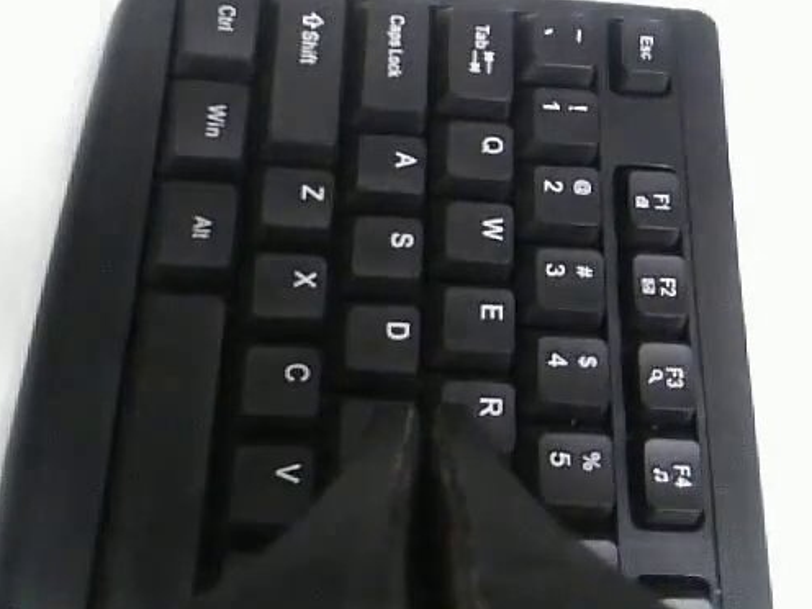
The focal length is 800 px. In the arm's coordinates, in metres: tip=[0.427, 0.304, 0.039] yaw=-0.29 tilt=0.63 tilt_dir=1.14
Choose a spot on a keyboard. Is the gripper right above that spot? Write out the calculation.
Keyboard: at (357, 202)
Spot straight below the gripper: (399, 504)
Error right in the picture ≈ -0.010 m
Error up in the picture ≈ 0.061 m
Picture right, in the arm's axes = (cos(yaw), sin(yaw)) = (cos(-0.29), sin(-0.29)) = (0.958, -0.286)
Picture up, in the arm's axes = (-sin(yaw), cos(yaw)) = (0.286, 0.958)
Move = error right * picture right + error up * picture up = -0.010 * (0.958, -0.286) + 0.061 * (0.286, 0.958) = (0.008, 0.061) m
New position = tip + move = (0.427, 0.304) + (0.008, 0.061) = (0.435, 0.365) m
Distance to move = sqrt(0.008^2 + 0.061^2) = 0.062 m
Lined up (within 0.02 m)? 0.062 >= 0.02, so no
